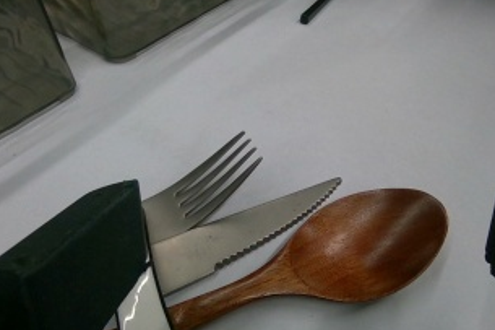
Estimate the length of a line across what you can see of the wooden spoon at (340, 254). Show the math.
Actual size ≈ 10.7 cm
Opposite edges: (169, 312), (446, 219)
Apparent size = √((446 − 169)² + (312 − 219)²) = 292 px
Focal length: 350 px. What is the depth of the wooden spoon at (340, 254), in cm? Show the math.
Depth = focal length × actual size ÷ apparent size = 350 × 10.7 ÷ 292 = 12.8 cm
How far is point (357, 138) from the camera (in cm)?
18.7
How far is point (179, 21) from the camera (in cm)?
22.9
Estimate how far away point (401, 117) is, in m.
0.202
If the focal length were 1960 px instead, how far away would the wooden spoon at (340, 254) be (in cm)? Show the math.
Depth = focal length × actual size ÷ apparent size = 1960 × 10.7 ÷ 292 = 71.8 cm
